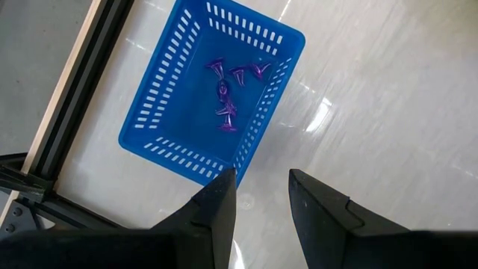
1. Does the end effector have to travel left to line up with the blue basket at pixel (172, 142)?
yes
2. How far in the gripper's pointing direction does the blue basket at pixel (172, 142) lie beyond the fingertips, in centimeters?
The blue basket at pixel (172, 142): 14 centimeters.
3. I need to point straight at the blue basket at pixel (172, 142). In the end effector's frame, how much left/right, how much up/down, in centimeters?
It's 8 centimeters left and 4 centimeters down in the gripper's frame.
